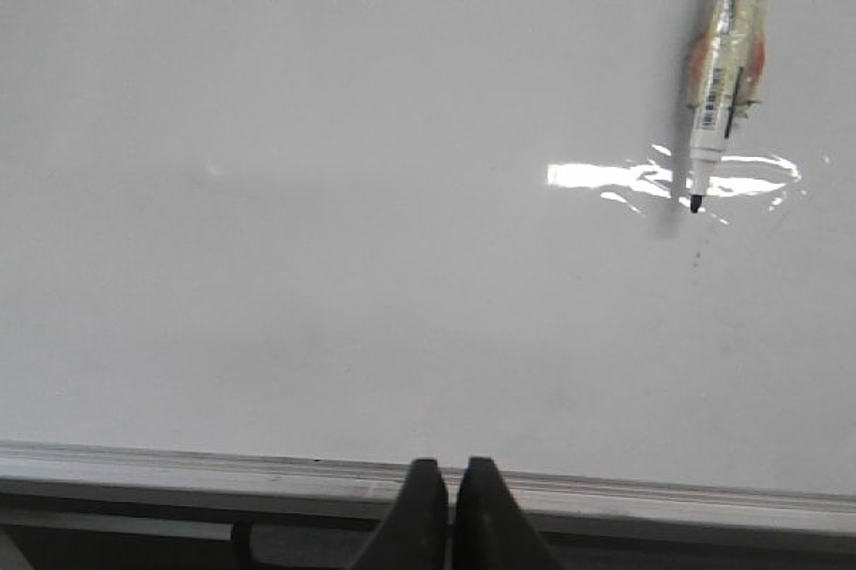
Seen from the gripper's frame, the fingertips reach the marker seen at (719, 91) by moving 0.106m right, 0.056m up and 0.187m forward.
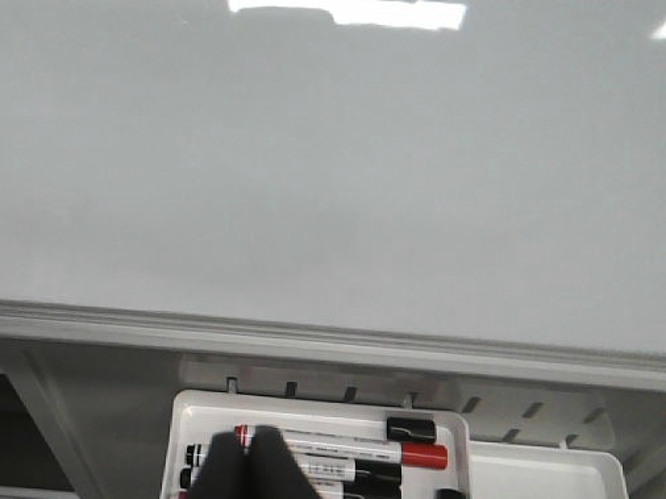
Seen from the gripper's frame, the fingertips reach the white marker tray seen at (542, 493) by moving 0.211m right, 0.217m down and 0.282m forward.
